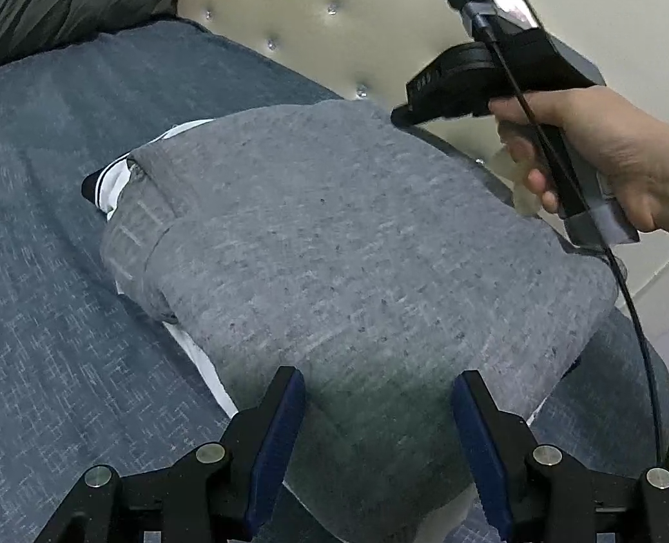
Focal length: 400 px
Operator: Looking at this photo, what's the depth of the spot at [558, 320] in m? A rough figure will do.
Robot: 0.15 metres
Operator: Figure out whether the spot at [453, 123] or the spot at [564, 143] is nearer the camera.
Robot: the spot at [564, 143]
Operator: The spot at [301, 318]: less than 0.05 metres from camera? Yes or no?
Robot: no
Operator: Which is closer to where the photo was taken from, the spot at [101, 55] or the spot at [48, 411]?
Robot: the spot at [48, 411]
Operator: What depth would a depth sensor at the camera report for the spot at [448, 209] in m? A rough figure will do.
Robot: 0.20 metres
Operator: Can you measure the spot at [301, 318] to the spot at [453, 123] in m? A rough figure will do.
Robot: 0.41 metres
